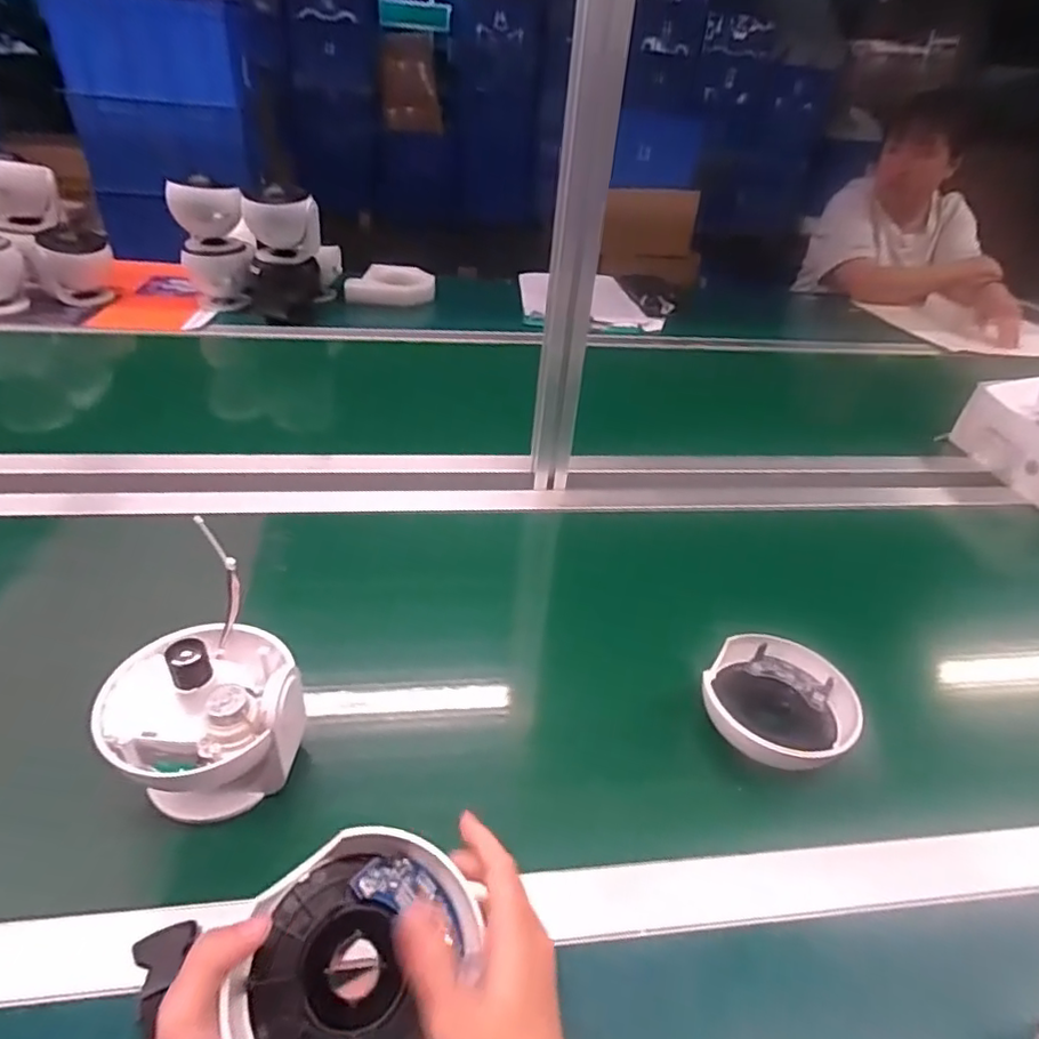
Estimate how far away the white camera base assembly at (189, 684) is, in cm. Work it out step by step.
Edge pixels: (235, 559), (119, 770)
Actual size ≈ 16.1 cm
Size in pixels = √((235 - 119)² + (770 - 559)²) = 241 px
Focal length ≈ 640 px
Depth = focal length · actual size / size in pixels = 640 · 16.1 / 241 = 42.8 cm
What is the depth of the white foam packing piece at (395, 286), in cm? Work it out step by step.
Edge pixels: (344, 283), (436, 288)
Actual size ≈ 18.3 cm
Size in pixels = √((436 - 344)² + (288 - 283)²) = 92 px
Depth = focal length · actual size / size in pixels = 640 · 18.3 / 92 = 127.3 cm
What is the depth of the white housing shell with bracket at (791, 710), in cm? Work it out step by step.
Edge pixels: (702, 699), (860, 700)
Actual size ≈ 12.7 cm
Size in pixels = √((860 - 702)² + (700 - 699)²) = 158 px
Depth = focal length · actual size / size in pixels = 640 · 12.7 / 158 = 51.4 cm
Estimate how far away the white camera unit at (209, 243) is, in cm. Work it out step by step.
Edge pixels: (198, 176), (230, 309)
Actual size ≈ 23.6 cm
Size in pixels = √((230 - 198)² + (309 - 176)²) = 137 px
Depth = focal length · actual size / size in pixels = 640 · 23.6 / 137 = 110.2 cm
